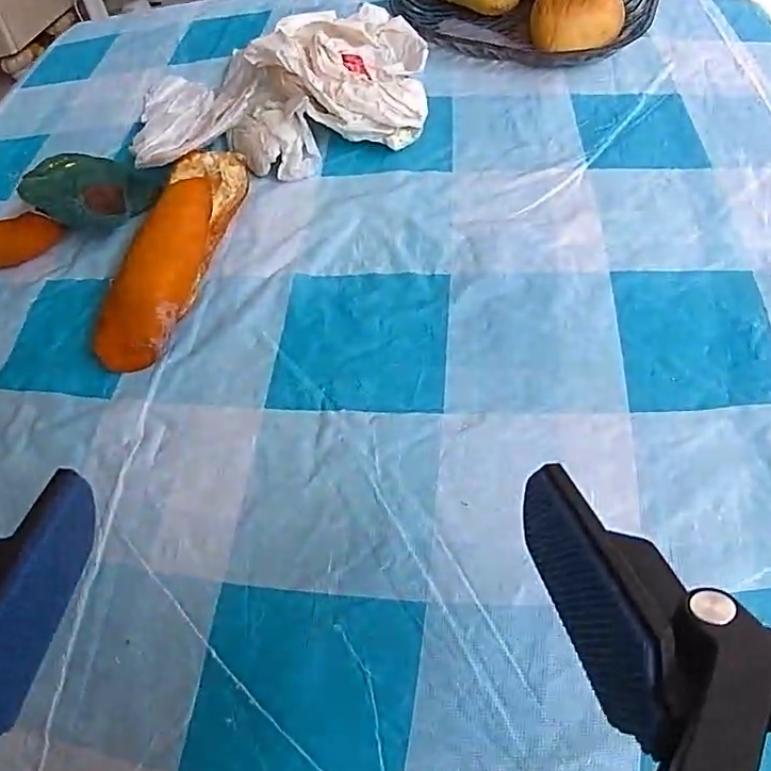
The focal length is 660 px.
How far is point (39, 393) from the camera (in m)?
0.220
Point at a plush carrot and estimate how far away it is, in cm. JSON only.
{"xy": [28, 235], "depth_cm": 26.4}
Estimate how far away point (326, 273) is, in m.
0.232
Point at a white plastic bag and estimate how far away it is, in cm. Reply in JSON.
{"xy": [341, 72], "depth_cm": 26.1}
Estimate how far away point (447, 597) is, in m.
0.150
